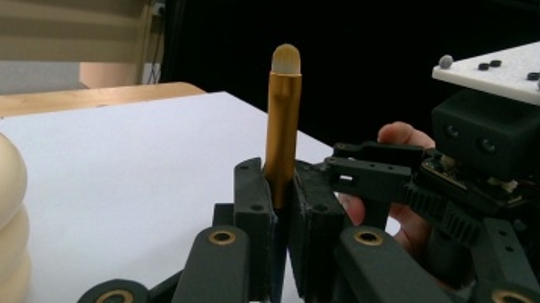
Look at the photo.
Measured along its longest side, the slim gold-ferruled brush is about 46 millimetres.
